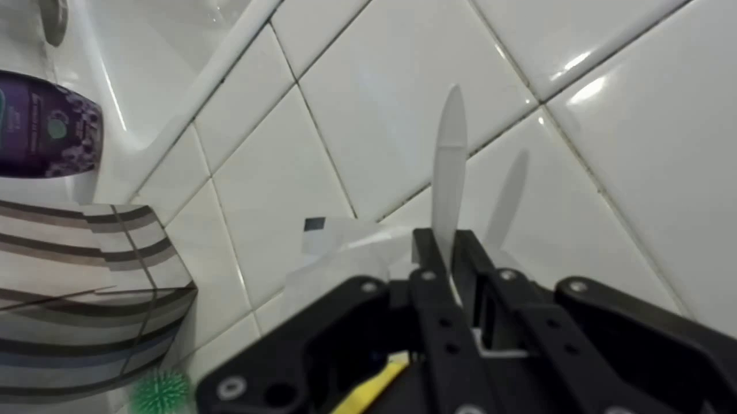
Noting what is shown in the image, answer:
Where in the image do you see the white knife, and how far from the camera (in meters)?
(451,155), 0.162 meters

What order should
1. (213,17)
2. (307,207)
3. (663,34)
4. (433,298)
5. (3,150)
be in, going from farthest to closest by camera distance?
(213,17) → (3,150) → (307,207) → (663,34) → (433,298)

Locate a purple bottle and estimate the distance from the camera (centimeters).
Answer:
[49, 126], 42.6 centimeters

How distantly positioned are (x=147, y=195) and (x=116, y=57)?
232mm

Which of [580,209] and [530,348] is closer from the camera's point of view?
[530,348]

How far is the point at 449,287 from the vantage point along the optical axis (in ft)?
0.401

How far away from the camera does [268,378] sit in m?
0.086

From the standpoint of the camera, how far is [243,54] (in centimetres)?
31.7

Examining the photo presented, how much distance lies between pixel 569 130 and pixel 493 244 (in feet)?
0.193

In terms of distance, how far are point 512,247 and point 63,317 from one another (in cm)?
27.9

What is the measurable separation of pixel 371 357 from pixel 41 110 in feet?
1.530

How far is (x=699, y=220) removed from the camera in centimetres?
14.9

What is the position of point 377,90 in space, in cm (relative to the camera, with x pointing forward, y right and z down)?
(23.8, 0.4, -6.6)

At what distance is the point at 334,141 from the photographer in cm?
25.7

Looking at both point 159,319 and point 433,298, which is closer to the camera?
point 433,298

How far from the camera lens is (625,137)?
0.164 metres

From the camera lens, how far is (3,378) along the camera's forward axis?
10.67 inches

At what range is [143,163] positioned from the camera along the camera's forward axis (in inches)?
15.95

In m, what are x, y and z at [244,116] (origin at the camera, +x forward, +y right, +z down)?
(0.313, -0.093, -0.068)
